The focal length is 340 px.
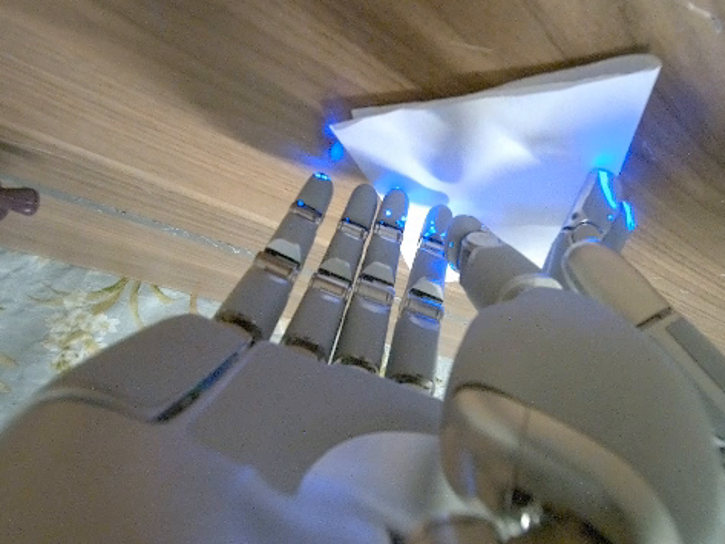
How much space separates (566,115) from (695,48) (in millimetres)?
35

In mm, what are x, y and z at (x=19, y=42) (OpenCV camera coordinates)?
(-132, -82, 146)

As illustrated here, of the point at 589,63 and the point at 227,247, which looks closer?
the point at 589,63

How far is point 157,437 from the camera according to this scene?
0.053 m

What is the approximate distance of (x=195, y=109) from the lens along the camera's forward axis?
161 mm

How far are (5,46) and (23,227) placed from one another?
11.50 inches

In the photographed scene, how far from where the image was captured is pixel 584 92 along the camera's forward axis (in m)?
0.107

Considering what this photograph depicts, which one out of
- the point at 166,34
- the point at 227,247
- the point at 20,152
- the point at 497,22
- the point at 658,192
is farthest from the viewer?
the point at 227,247

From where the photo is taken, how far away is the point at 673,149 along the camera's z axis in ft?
0.422

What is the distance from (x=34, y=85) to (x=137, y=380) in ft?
0.586

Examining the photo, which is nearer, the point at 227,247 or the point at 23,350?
the point at 227,247

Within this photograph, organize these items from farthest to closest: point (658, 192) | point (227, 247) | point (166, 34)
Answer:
point (227, 247) → point (658, 192) → point (166, 34)

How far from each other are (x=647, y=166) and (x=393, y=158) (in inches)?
4.24

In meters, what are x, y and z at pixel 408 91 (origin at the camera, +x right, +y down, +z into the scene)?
(0.018, -0.062, 0.129)

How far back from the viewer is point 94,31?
134mm

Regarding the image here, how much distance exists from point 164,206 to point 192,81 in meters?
0.138

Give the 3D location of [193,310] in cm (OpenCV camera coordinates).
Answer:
(-24.9, 5.4, 53.0)

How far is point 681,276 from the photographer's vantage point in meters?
0.216

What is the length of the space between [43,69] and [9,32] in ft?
0.049

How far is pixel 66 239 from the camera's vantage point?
1.242 feet

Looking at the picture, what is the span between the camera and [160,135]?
0.184 metres

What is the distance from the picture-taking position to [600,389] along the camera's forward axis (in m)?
0.049
